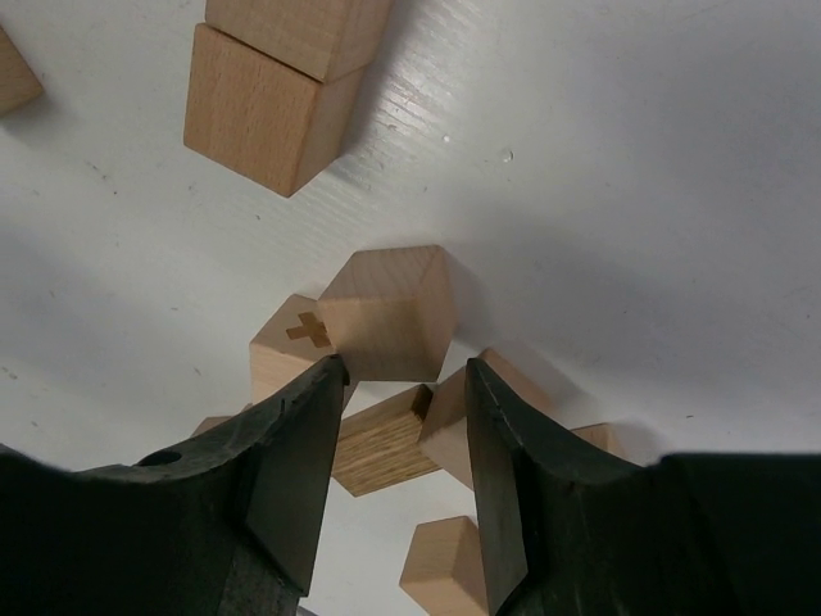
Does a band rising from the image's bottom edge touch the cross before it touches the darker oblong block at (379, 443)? No
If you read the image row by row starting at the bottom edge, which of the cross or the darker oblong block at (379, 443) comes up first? The darker oblong block
